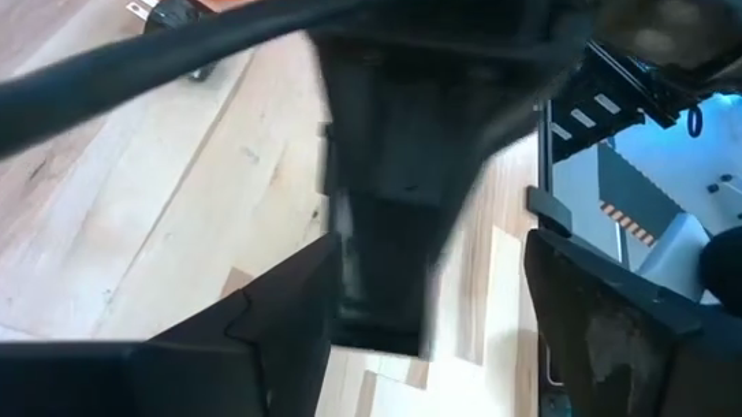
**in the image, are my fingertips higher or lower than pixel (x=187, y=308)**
Higher.

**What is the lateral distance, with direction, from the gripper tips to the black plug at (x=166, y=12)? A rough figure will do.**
Left by 5 inches.

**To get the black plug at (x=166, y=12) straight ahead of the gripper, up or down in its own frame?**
Up.

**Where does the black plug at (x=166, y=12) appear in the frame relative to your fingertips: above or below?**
Above.

